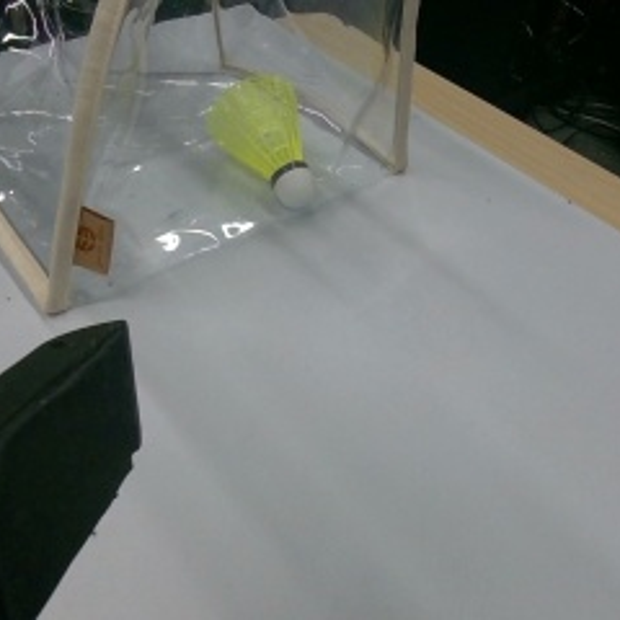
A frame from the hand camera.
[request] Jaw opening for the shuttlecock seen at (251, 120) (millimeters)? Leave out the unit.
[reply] 47
